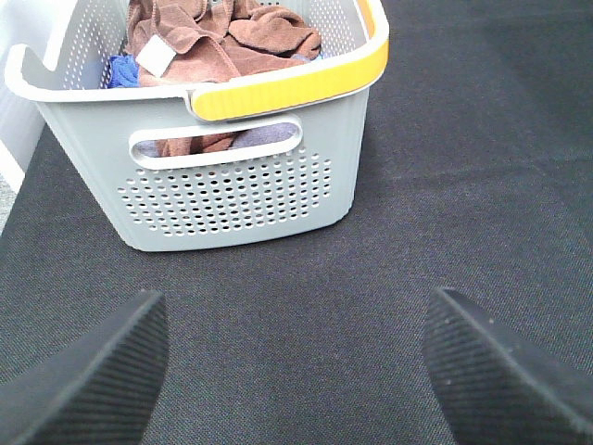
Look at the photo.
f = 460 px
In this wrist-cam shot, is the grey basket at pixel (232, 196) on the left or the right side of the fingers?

left

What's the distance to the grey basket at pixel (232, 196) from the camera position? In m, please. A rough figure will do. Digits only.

0.38

